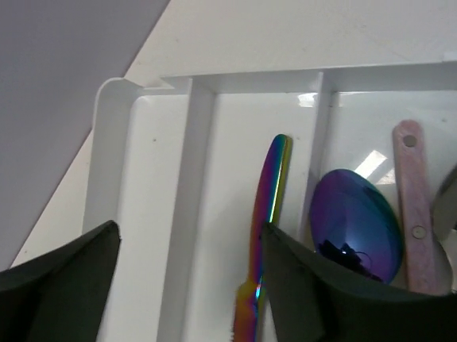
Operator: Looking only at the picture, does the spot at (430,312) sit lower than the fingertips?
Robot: Yes.
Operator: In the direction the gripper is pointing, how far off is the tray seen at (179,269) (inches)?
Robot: 0.7in.
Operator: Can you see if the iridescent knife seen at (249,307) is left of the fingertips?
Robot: No.
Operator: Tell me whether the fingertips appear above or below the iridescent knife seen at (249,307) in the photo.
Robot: Above.
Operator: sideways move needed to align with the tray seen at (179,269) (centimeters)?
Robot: Left by 1.1cm.
